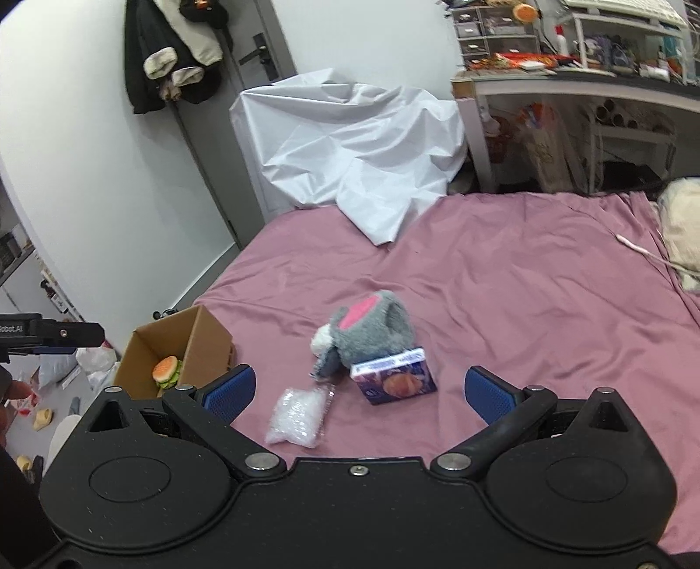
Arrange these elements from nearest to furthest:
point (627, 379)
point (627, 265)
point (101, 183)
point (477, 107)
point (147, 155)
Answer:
1. point (627, 379)
2. point (627, 265)
3. point (477, 107)
4. point (101, 183)
5. point (147, 155)

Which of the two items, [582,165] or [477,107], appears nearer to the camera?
[477,107]

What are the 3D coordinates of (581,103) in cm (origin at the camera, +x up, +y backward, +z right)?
(54.7, -67.7, 65.6)

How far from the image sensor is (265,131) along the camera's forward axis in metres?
0.777

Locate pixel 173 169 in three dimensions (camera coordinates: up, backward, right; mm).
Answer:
(604, -1387, -939)

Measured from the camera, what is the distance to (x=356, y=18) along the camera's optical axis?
2.620 feet

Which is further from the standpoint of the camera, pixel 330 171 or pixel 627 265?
pixel 330 171

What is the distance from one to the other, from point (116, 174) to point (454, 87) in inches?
56.01

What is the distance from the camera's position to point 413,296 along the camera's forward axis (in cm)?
43.4

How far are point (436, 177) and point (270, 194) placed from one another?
51.8 centimetres

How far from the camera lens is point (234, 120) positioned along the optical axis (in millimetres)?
804

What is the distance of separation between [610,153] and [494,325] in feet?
2.853

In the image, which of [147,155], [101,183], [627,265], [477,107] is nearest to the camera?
[627,265]

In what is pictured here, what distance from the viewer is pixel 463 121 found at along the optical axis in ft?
1.894

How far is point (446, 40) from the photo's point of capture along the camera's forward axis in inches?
29.86

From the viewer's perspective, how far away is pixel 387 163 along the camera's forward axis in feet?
2.447

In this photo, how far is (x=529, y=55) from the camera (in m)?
0.584

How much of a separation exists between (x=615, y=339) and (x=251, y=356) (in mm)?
471

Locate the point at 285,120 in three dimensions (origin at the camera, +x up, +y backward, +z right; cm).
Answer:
(46.7, -80.7, -20.3)

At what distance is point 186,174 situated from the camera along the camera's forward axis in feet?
4.801

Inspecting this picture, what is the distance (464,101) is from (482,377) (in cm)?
57.6

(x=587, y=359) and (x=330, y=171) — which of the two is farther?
(x=330, y=171)

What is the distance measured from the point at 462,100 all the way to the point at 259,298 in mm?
521
